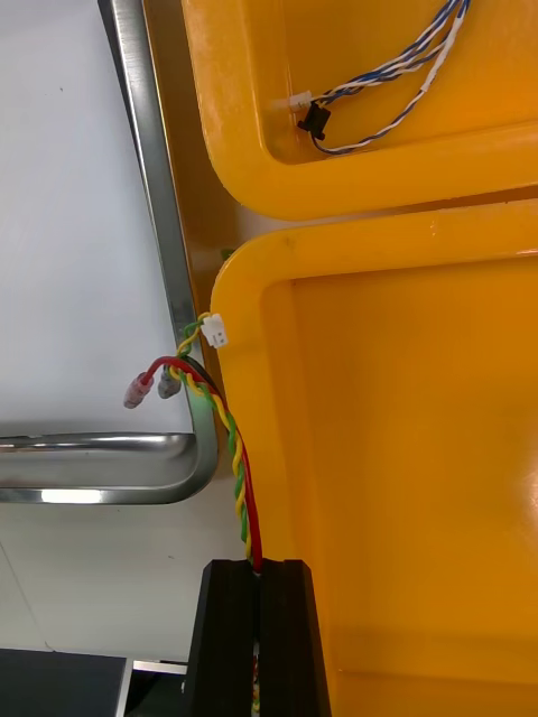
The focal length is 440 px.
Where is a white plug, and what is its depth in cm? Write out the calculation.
Pixel: (213, 331)
Opposite edges: (209, 314), (217, 348)
Span in pixels = √((217 - 209)² + (348 - 314)²) = 35 px
Physical span ≈ 1.1 cm
Distance from the camera = focal length × physical span / span in pixels = 440 × 1.1 / 35 = 13.8 cm
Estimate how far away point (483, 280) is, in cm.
18.6
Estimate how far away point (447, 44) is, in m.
0.154
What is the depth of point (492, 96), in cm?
16.1
